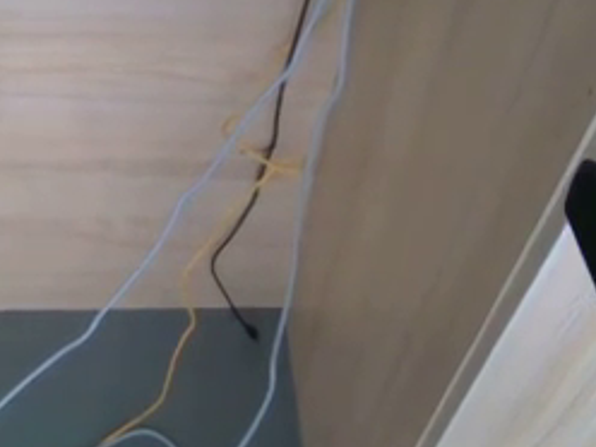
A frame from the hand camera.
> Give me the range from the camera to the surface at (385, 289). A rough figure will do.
about 78 cm
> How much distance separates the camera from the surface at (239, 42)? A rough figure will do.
about 92 cm
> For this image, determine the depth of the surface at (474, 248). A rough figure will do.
about 59 cm
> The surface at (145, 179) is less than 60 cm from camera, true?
no
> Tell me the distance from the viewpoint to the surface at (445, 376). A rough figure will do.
about 65 cm
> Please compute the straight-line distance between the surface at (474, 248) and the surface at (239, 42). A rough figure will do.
about 44 cm
